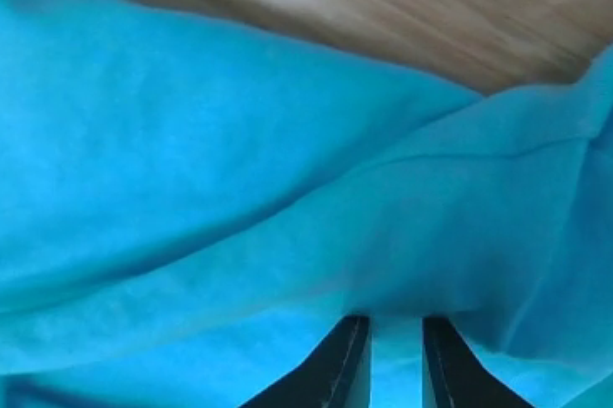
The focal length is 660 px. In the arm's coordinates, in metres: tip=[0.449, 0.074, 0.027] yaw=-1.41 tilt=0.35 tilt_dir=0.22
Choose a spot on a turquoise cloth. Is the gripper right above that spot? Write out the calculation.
Turquoise cloth: at (131, 201)
Going straight down, the gripper lands at: (392, 329)
Gap right in the picture ≈ -0.053 m
Gap up in the picture ≈ 0.031 m
Picture right, in the arm's axes = (cos(yaw), sin(yaw)) = (cos(-1.41), sin(-1.41)) = (0.160, -0.987)
Picture up, in the arm's axes = (-sin(yaw), cos(yaw)) = (0.987, 0.160)
Move = gap right · picture right + gap up · picture up = -0.053 · (0.160, -0.987) + 0.031 · (0.987, 0.160) = (0.022, 0.057) m
New position = tip + move = (0.449, 0.074) + (0.022, 0.057) = (0.471, 0.131) m
Distance to move = √(0.022² + 0.057²) = 0.061 m
Lined up (within 0.02 m)? 0.061 ≥ 0.02, so no
